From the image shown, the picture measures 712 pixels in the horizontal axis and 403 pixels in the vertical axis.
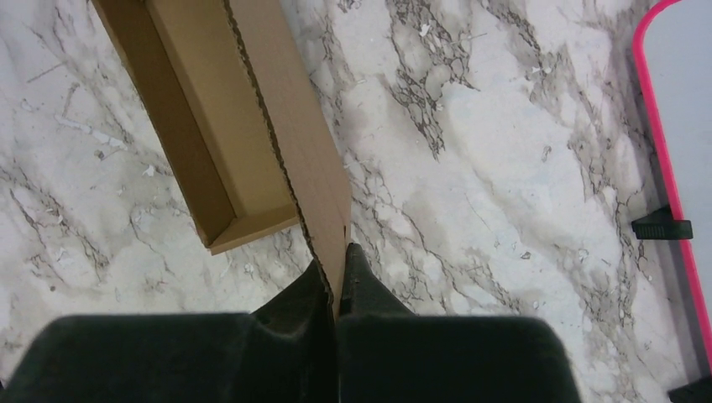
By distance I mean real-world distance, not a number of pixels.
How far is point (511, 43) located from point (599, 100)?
7.9 cm

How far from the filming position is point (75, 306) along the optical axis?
27.5 centimetres

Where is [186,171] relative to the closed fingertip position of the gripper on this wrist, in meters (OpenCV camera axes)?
(-0.105, -0.039, 0.084)

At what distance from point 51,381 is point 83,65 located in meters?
0.30

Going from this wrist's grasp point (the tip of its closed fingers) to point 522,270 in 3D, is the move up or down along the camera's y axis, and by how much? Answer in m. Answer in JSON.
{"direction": "down", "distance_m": 0.033}

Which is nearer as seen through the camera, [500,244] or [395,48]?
[395,48]

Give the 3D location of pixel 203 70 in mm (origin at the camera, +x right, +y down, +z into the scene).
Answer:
(-108, -93, 253)

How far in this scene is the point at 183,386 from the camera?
2.9cm

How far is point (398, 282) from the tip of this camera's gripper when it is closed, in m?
0.14

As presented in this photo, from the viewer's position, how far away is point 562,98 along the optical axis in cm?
26.7

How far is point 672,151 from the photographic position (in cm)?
24.6

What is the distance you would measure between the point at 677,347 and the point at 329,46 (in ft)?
1.19

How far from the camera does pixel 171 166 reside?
8.79 inches

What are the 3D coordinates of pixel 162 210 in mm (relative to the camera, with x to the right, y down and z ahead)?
(-145, 5, 268)

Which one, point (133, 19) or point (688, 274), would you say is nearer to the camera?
point (133, 19)

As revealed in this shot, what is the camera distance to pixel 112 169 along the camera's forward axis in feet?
0.86

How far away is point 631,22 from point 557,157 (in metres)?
0.11

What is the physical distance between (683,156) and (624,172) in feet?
0.12

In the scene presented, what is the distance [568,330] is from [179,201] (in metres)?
0.32

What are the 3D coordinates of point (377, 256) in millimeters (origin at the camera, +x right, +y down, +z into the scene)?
(15, 40, 277)

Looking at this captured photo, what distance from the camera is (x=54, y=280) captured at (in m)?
0.27

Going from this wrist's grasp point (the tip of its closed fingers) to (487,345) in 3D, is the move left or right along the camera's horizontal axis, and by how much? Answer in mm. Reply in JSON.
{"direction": "right", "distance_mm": 16}

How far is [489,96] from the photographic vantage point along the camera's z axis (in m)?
0.27

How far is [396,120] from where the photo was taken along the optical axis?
0.27 meters
